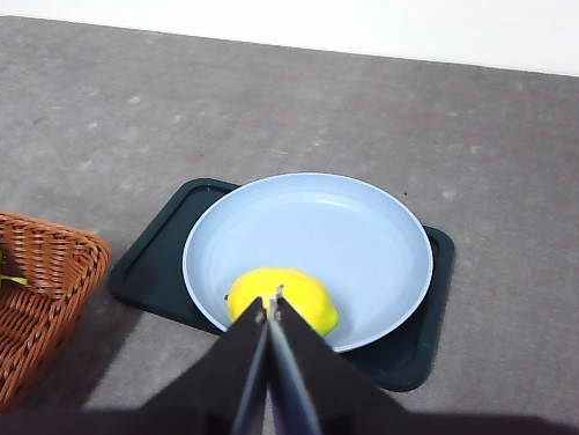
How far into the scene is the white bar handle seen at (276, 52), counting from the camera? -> This photo doesn't show any white bar handle.
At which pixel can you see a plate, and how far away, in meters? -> (317, 229), 0.463 metres
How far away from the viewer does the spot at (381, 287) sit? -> The camera is 0.414 metres from the spot at (381, 287).
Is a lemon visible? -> Yes.
